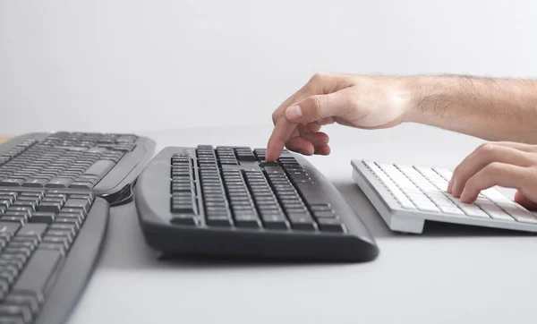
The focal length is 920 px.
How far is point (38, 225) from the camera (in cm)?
64.5
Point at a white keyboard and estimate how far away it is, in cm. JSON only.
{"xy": [433, 200], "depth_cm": 76.2}
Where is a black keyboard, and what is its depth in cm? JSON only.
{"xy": [247, 208], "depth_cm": 67.7}
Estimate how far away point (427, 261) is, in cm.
67.6
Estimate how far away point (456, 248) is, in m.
0.704
